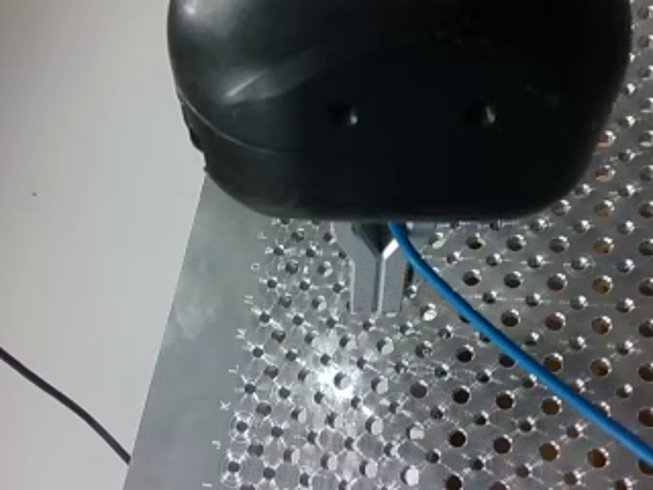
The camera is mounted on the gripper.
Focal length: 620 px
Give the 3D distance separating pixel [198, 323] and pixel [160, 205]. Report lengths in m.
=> 1.047
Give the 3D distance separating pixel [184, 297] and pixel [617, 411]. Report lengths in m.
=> 0.234
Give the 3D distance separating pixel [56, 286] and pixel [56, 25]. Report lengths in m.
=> 0.771
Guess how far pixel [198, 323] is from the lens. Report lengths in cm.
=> 35.4
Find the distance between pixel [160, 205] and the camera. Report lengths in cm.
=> 135.2
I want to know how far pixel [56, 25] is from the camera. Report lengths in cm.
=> 168.0
